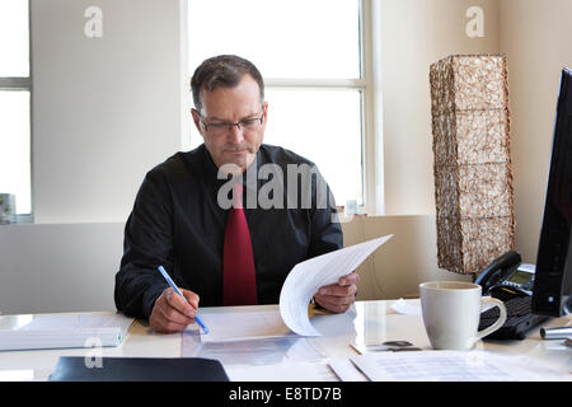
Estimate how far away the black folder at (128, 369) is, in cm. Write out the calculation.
Opposite edges: (53, 368), (224, 368)
Physical size parallel to the image plane ≈ 22.0 cm
Apparent size = 224 - 53 = 171 px
Focal length ≈ 530 px
Depth = focal length * physical size / apparent size = 530 * 22.0 / 171 = 68.2 cm
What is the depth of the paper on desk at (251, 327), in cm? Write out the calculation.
Opposite edges: (200, 338), (291, 333)
Physical size parallel to the image plane ≈ 18.0 cm
Apparent size = sqrt((291 - 200)^2 + (338 - 333)^2) = 91 px
Depth = focal length * physical size / apparent size = 530 * 18.0 / 91 = 104.8 cm
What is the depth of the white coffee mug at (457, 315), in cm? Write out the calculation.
Opposite edges: (421, 315), (507, 315)
Physical size parallel to the image plane ≈ 13.5 cm
Apparent size = 507 - 421 = 86 px
Depth = focal length * physical size / apparent size = 530 * 13.5 / 86 = 83.2 cm
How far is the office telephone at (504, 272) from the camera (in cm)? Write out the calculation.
Opposite edges: (474, 281), (533, 281)
Physical size parallel to the image plane ≈ 16.3 cm
Apparent size = 533 - 474 = 59 px
Depth = focal length * physical size / apparent size = 530 * 16.3 / 59 = 146.4 cm
